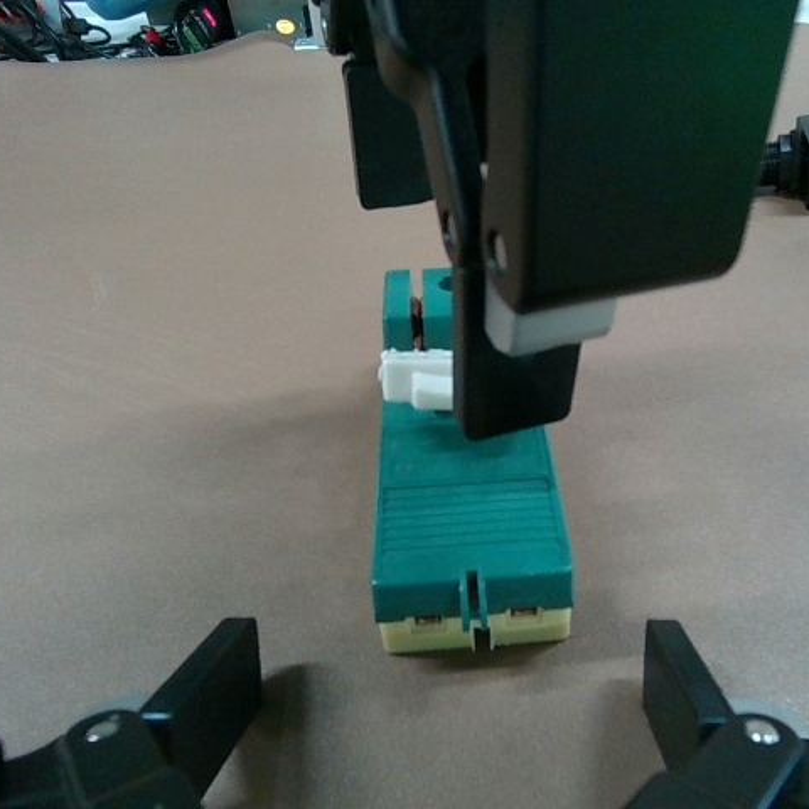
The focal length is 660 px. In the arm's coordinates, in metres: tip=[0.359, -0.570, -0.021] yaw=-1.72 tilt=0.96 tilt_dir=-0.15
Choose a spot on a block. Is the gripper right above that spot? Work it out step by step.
Block: pixel (466, 523)
Where the gripper would land: (454, 658)
Offset right in the picture ≈ 0.004 m
Offset up in the picture ≈ 0.011 m
Picture right, in the arm's axes = (cos(yaw), sin(yaw)) = (cos(-1.72), sin(-1.72)) = (-0.149, -0.989)
Picture up, in the arm's axes = (-sin(yaw), cos(yaw)) = (0.989, -0.149)
Move = offset right × picture right + offset up × picture up = 0.004 × (-0.149, -0.989) + 0.011 × (0.989, -0.149) = (0.010, -0.006) m
New position = tip + move = (0.359, -0.570) + (0.010, -0.006) = (0.369, -0.576) m
Distance to move = √(0.010² + (-0.006)²) = 0.012 m
Lined up (within 0.02 m)? 0.012 < 0.02, so yes
